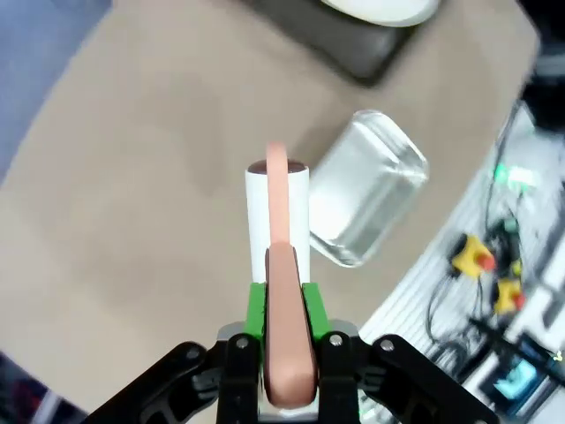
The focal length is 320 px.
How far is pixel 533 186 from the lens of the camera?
24.47 inches

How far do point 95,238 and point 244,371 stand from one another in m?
0.385

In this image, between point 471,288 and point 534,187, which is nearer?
point 534,187

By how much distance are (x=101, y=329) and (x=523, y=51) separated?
932 mm

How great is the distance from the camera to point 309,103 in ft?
1.343

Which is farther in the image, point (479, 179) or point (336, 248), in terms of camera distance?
point (479, 179)

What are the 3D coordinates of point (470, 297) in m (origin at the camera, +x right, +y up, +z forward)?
(0.503, -0.213, 0.733)

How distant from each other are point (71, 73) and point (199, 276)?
13.21 inches

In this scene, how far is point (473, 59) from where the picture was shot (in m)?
0.442

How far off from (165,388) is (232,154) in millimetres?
348

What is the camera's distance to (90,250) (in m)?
0.390

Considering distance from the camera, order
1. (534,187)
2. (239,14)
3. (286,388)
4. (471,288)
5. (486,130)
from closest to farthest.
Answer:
1. (286,388)
2. (239,14)
3. (486,130)
4. (534,187)
5. (471,288)

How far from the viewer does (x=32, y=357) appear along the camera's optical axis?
398 millimetres

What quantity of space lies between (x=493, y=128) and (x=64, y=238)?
0.721 m

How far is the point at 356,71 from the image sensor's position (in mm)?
405

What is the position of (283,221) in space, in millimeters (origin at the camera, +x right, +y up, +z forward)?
(1, -2, 177)

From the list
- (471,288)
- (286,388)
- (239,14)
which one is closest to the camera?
(286,388)

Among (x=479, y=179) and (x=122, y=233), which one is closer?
(x=122, y=233)

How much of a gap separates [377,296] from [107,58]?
20.96 inches

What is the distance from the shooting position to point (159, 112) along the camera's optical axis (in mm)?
374

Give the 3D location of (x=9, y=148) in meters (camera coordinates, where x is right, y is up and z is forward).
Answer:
(-1.204, 0.301, 1.024)

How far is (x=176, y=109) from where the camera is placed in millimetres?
378

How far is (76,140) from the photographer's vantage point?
35.7 cm
